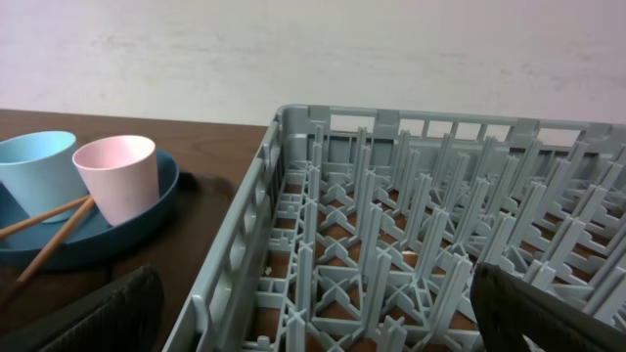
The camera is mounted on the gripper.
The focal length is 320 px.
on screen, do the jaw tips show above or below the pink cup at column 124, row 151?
In the picture, the jaw tips are below the pink cup at column 124, row 151.
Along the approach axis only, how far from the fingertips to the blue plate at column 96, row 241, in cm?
In the gripper's forward direction, the gap from the tips to the blue plate at column 96, row 241 measures 15.6 cm.
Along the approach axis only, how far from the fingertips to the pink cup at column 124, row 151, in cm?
In the gripper's forward direction, the gap from the tips to the pink cup at column 124, row 151 measures 24.9 cm.
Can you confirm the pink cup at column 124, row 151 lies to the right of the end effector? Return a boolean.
false
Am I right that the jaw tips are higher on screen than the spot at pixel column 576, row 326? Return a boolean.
True.
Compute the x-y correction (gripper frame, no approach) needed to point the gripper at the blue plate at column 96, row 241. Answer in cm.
To center the blue plate at column 96, row 241 on the tool axis, the gripper moves 19.0 cm left and 9.8 cm down.
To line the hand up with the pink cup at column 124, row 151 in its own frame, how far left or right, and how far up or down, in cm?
Aligning the claw with the pink cup at column 124, row 151 in the gripper's frame takes 20.3 cm left and 4.8 cm down.
